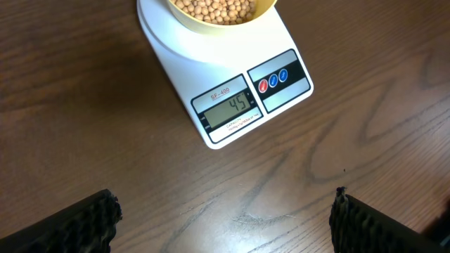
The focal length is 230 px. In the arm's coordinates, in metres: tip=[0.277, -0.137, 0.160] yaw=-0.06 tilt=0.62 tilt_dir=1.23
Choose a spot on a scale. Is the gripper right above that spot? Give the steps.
Scale: at (238, 74)
Spot straight below the gripper: (197, 176)
Offset right in the picture: about 0.041 m
Offset up in the picture: about 0.114 m
Picture right, in the arm's axes = (cos(yaw), sin(yaw)) = (cos(-0.06), sin(-0.06)) = (0.998, -0.060)
Picture up, in the arm's axes = (-sin(yaw), cos(yaw)) = (0.060, 0.998)
Move = offset right * picture right + offset up * picture up = 0.041 * (0.998, -0.060) + 0.114 * (0.060, 0.998) = (0.048, 0.111) m
Goal = tip + move = (0.277, -0.137) + (0.048, 0.111) = (0.325, -0.026) m
Distance to move = sqrt(0.048^2 + 0.111^2) = 0.121 m
Lined up (within 0.02 m)? 0.121 >= 0.02, so no
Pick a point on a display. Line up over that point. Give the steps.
Display: at (236, 105)
Spot straight below the gripper: (197, 176)
Offset right in the picture: about 0.040 m
Offset up in the picture: about 0.080 m
Picture right, in the arm's axes = (cos(yaw), sin(yaw)) = (cos(-0.06), sin(-0.06)) = (0.998, -0.060)
Picture up, in the arm's axes = (-sin(yaw), cos(yaw)) = (0.060, 0.998)
Move = offset right * picture right + offset up * picture up = 0.040 * (0.998, -0.060) + 0.080 * (0.060, 0.998) = (0.045, 0.077) m
Goal = tip + move = (0.277, -0.137) + (0.045, 0.077) = (0.322, -0.060) m
Distance to move = sqrt(0.045^2 + 0.077^2) = 0.089 m
Already lined up (within 0.02 m)? 0.089 >= 0.02, so no
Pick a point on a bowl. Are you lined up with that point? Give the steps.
Bowl: at (205, 28)
Spot straight below the gripper: (197, 176)
Offset right in the picture: about -0.001 m
Offset up in the picture: about 0.132 m
Picture right, in the arm's axes = (cos(yaw), sin(yaw)) = (cos(-0.06), sin(-0.06)) = (0.998, -0.060)
Picture up, in the arm's axes = (-sin(yaw), cos(yaw)) = (0.060, 0.998)
Move = offset right * picture right + offset up * picture up = -0.001 * (0.998, -0.060) + 0.132 * (0.060, 0.998) = (0.007, 0.132) m
Goal = tip + move = (0.277, -0.137) + (0.007, 0.132) = (0.284, -0.005) m
Distance to move = sqrt(0.007^2 + 0.132^2) = 0.132 m
Lined up (within 0.02 m)? 0.132 >= 0.02, so no
